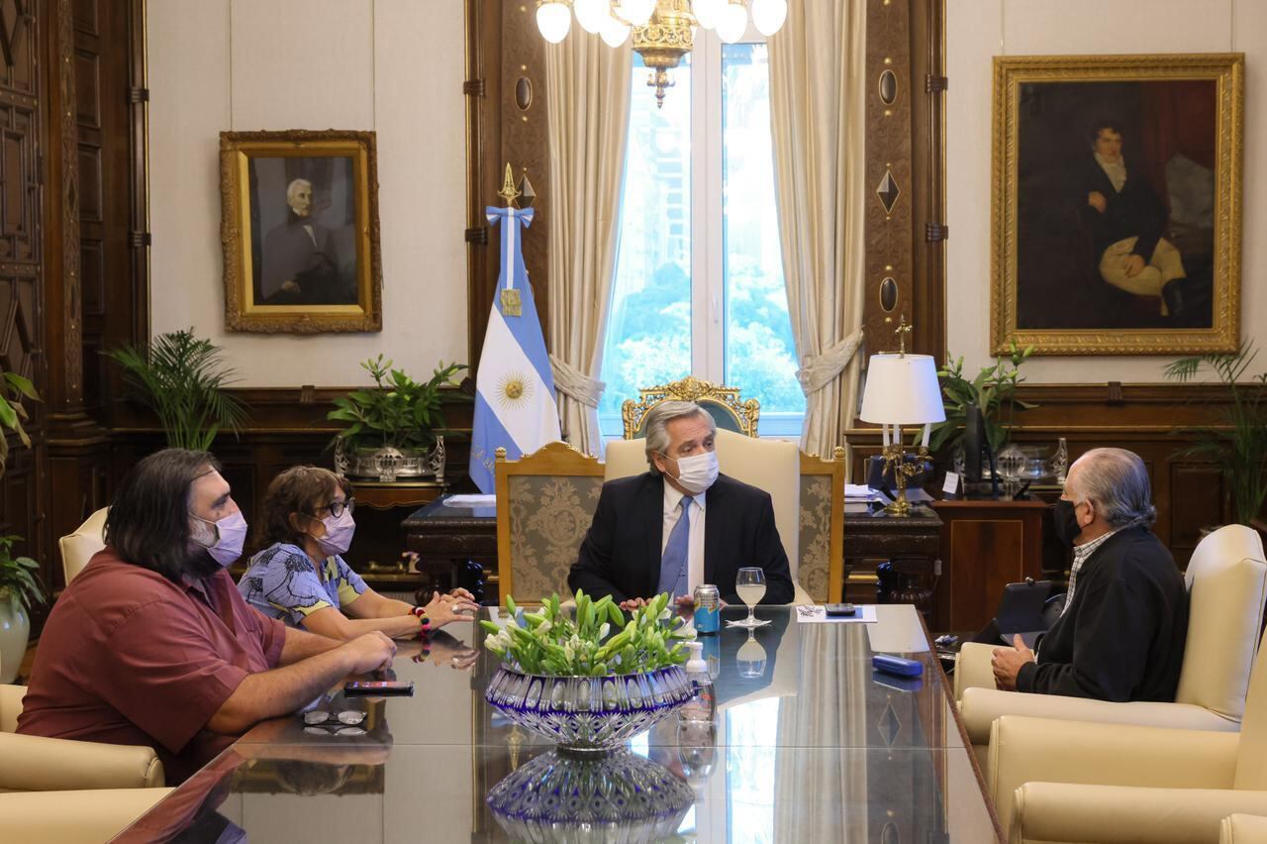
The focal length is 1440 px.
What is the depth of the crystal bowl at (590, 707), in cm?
237.9
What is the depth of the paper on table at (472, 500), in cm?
611.7
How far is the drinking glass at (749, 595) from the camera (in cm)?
369.7
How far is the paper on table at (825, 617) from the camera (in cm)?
396.7
